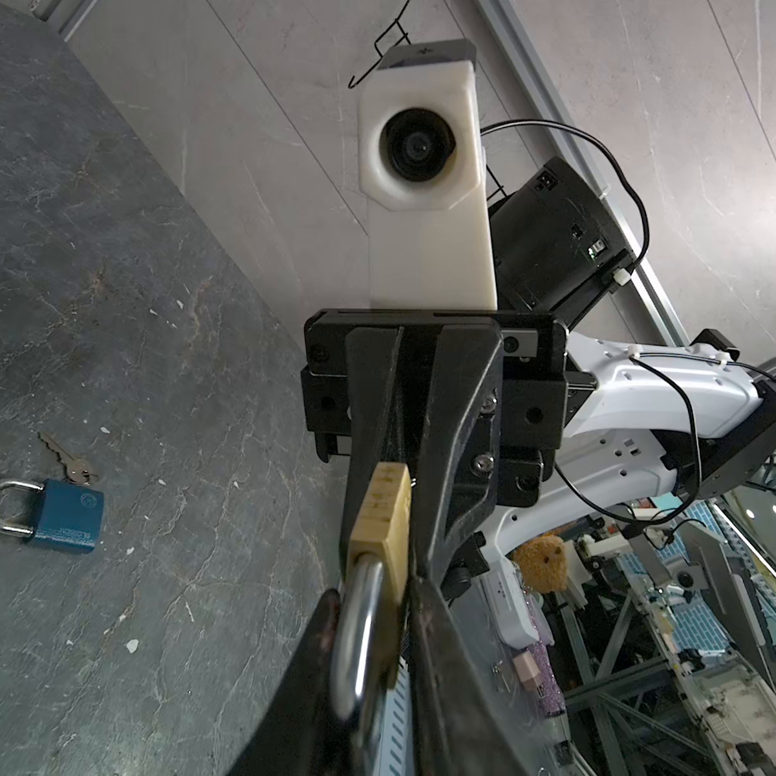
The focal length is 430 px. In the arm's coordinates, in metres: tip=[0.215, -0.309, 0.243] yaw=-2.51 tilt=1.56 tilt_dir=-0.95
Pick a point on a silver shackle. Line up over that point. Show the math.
Silver shackle: pixel (357, 646)
Going straight down, the gripper lands at: (376, 618)
Error right in the image ≈ -0.019 m
Error up in the image ≈ -0.019 m
Image right, in the arm's axes = (cos(yaw), sin(yaw)) = (cos(-2.51), sin(-2.51)) = (-0.807, -0.590)
Image up, in the arm's axes = (-sin(yaw), cos(yaw)) = (0.590, -0.807)
Move = error right * image right + error up * image up = -0.019 * (-0.807, -0.590) + (-0.019) * (0.590, -0.807) = (0.004, 0.027) m
Goal = tip + move = (0.215, -0.309) + (0.004, 0.027) = (0.219, -0.282) m
Length of the move = sqrt(0.004^2 + 0.027^2) = 0.027 m
Lined up to begin with (within 0.02 m)? 0.027 >= 0.02, so no
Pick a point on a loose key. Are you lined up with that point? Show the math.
Loose key: pixel (69, 463)
Going straight down, the gripper lands at: (376, 618)
Error right in the image ≈ -0.060 m
Error up in the image ≈ 0.176 m
Image right, in the arm's axes = (cos(yaw), sin(yaw)) = (cos(-2.51), sin(-2.51)) = (-0.807, -0.590)
Image up, in the arm's axes = (-sin(yaw), cos(yaw)) = (0.590, -0.807)
Move = error right * image right + error up * image up = -0.060 * (-0.807, -0.590) + 0.176 * (0.590, -0.807) = (0.152, -0.107) m
Goal = tip + move = (0.215, -0.309) + (0.152, -0.107) = (0.367, -0.416) m
Length of the move = sqrt(0.152^2 + (-0.107)^2) = 0.186 m
Lined up (within 0.02 m)? 0.186 >= 0.02, so no
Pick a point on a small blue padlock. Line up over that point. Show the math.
Small blue padlock: pixel (61, 515)
Going straight down, the gripper lands at: (376, 618)
Error right in the image ≈ -0.044 m
Error up in the image ≈ 0.138 m
Image right, in the arm's axes = (cos(yaw), sin(yaw)) = (cos(-2.51), sin(-2.51)) = (-0.807, -0.590)
Image up, in the arm's axes = (-sin(yaw), cos(yaw)) = (0.590, -0.807)
Move = error right * image right + error up * image up = -0.044 * (-0.807, -0.590) + 0.138 * (0.590, -0.807) = (0.117, -0.085) m
Goal = tip + move = (0.215, -0.309) + (0.117, -0.085) = (0.332, -0.394) m
Length of the move = sqrt(0.117^2 + (-0.085)^2) = 0.145 m
Lined up to begin with (within 0.02 m)? 0.145 >= 0.02, so no
